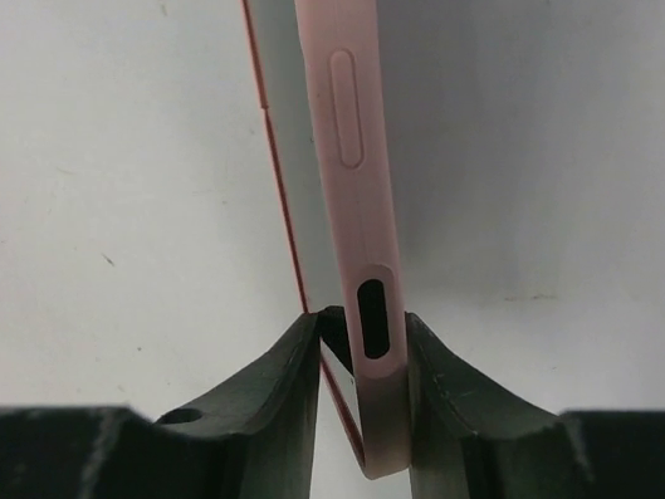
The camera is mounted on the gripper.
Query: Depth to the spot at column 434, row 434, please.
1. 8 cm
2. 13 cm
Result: 1
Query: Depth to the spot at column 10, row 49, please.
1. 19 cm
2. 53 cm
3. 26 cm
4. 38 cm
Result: 1
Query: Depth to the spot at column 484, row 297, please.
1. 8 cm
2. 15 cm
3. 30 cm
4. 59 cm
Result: 2
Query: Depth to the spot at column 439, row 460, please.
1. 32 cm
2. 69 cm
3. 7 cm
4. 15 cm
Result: 3
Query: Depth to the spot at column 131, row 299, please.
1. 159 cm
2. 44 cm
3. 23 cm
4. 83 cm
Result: 3
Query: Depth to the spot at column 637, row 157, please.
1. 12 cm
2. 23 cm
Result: 1
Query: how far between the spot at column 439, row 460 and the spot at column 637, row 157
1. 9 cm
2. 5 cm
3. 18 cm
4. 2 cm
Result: 1
